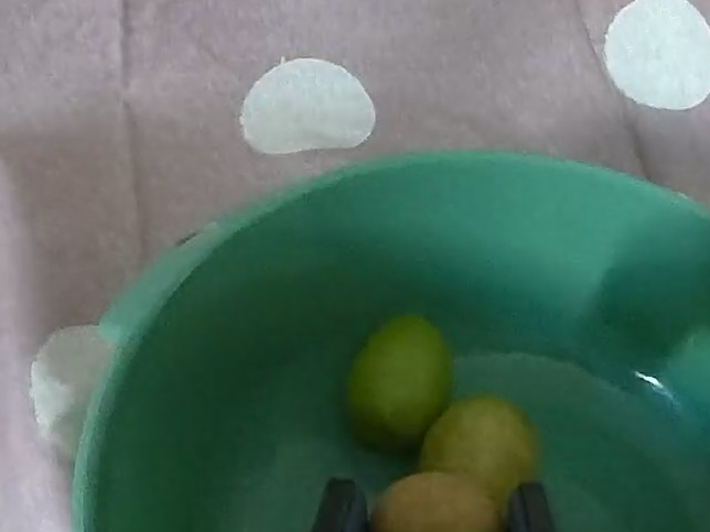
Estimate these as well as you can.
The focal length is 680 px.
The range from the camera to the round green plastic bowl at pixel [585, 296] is 22.4 centimetres.
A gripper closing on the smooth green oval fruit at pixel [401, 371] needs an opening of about 3.1 centimetres.
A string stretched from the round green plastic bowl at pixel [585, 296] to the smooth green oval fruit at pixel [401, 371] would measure 6.9 centimetres.
